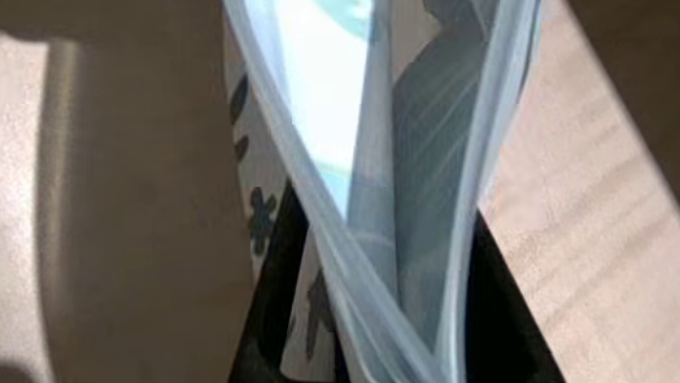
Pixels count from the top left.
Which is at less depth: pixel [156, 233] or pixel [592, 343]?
pixel [156, 233]
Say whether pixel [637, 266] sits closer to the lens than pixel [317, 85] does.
no
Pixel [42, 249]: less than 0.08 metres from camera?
no
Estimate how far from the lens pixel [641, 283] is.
0.26 metres
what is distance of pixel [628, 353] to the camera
0.25 metres
